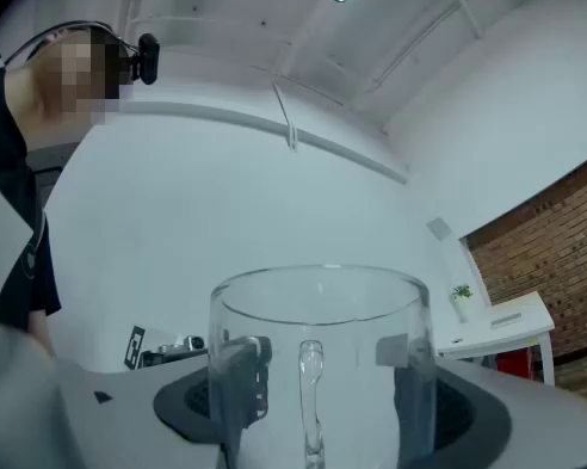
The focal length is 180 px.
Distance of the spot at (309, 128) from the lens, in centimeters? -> Its depth is about 107.3 centimeters.
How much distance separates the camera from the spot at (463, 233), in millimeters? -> Its depth is about 1127 millimeters.
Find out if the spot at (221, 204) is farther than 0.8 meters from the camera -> no
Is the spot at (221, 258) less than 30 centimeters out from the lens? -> no
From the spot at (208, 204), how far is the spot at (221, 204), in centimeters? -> 4.3 centimeters or so.
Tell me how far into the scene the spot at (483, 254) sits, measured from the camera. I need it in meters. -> Close to 1.028 meters.
